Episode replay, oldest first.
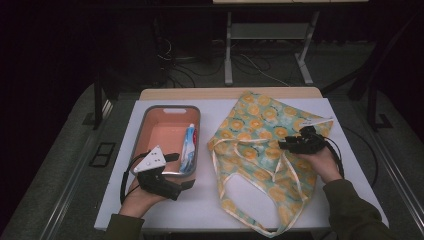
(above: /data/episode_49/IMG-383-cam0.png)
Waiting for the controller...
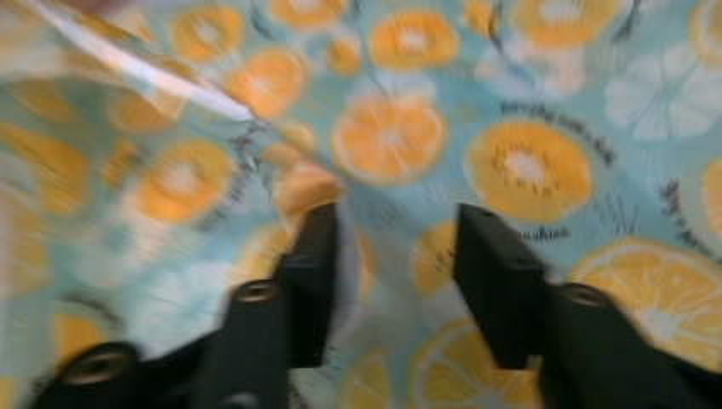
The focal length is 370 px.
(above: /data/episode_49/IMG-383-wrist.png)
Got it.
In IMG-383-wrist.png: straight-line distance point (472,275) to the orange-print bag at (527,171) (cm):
7.3
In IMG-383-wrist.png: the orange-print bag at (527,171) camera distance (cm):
14.2
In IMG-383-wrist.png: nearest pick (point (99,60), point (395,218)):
point (395,218)
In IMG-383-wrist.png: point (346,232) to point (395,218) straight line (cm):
2.1
